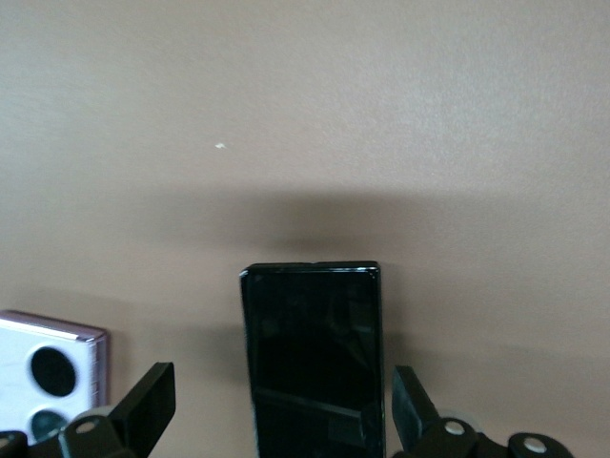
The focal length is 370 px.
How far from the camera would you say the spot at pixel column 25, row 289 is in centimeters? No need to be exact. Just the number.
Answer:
22
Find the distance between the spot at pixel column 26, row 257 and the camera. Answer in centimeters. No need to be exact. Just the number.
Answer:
22
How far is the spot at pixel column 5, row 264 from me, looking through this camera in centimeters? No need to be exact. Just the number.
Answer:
22
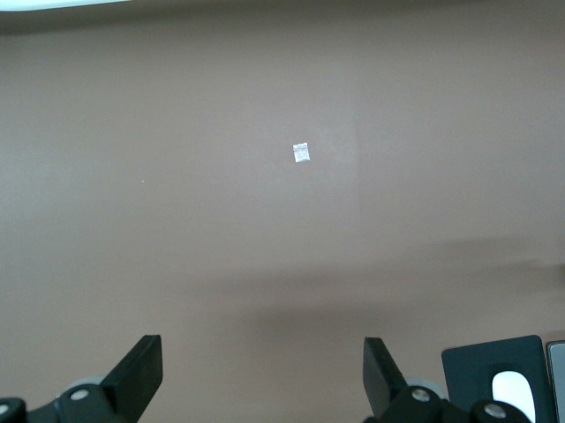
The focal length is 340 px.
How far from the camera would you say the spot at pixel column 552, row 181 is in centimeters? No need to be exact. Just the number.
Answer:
54
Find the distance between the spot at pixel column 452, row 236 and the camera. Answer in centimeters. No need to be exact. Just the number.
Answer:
56
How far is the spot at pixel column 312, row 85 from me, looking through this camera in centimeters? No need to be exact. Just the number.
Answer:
56
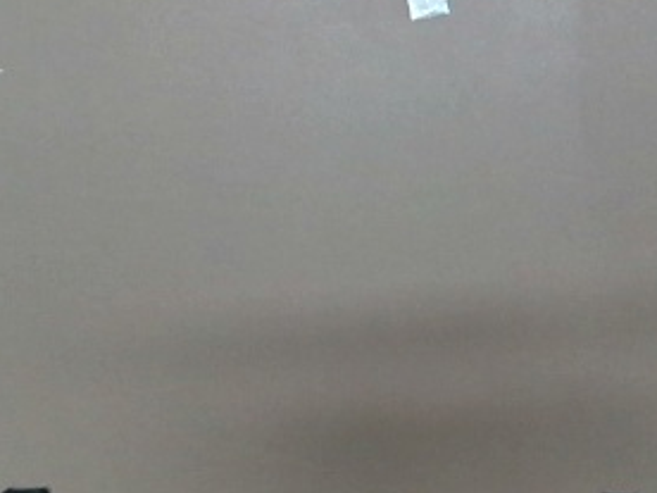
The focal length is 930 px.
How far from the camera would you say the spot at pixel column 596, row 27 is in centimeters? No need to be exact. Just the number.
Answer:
55
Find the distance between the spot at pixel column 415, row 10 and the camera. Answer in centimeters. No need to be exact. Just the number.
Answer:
56
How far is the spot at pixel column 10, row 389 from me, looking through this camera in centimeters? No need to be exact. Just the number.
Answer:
63
